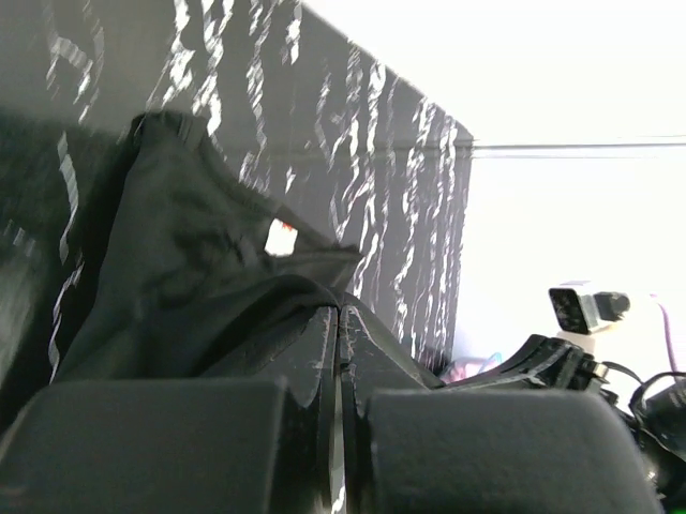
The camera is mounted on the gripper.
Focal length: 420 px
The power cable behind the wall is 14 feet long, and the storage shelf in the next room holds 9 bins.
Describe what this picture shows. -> A gripper is holding a piece of black clothing over a dark surface with white streaks, with another robot arm at the right and a plain white area behind.
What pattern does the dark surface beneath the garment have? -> Wavy white marble-like veins
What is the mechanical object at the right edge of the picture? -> It is part of another robot arm, with cables attached.
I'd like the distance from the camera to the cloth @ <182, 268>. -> Roughly 0.234 m from the viewpoint.
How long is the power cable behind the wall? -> 14 feet
